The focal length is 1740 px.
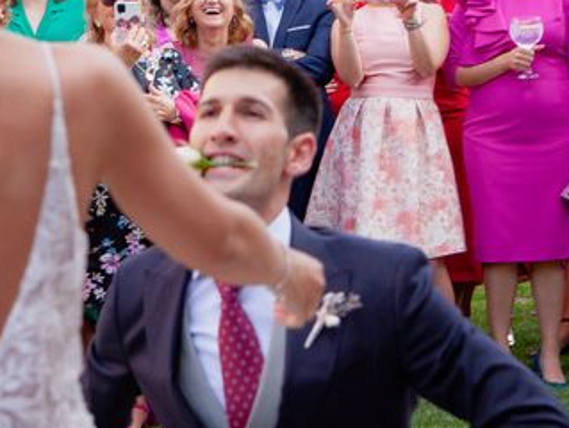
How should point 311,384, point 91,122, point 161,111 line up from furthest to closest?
point 161,111 → point 311,384 → point 91,122

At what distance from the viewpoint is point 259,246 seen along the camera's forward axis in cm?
230

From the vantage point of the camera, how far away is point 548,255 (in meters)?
8.11

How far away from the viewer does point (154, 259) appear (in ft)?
10.4

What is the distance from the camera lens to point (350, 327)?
2937mm

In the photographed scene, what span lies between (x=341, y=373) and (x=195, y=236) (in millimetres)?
776

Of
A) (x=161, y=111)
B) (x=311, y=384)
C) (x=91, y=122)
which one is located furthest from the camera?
(x=161, y=111)

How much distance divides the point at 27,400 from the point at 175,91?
5.57 meters

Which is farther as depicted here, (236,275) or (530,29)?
(530,29)

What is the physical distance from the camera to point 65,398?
6.95ft

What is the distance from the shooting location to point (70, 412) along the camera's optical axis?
6.98ft

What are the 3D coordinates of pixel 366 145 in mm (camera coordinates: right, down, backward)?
(383, -320, -8150)

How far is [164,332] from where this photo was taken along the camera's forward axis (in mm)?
3026

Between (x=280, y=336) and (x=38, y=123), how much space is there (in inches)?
40.6

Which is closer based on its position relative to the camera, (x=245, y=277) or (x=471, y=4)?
(x=245, y=277)

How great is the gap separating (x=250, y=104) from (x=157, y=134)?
50.0 inches

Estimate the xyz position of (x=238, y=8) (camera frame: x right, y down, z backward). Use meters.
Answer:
(-0.21, -0.92, -7.86)

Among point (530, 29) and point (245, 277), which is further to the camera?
point (530, 29)

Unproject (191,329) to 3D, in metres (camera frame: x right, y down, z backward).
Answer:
(-0.16, 0.20, -3.05)

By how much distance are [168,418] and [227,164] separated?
20.1 inches

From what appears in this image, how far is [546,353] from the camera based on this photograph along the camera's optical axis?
26.6 feet

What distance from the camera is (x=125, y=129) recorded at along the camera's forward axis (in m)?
2.07

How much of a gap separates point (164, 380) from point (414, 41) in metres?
5.24
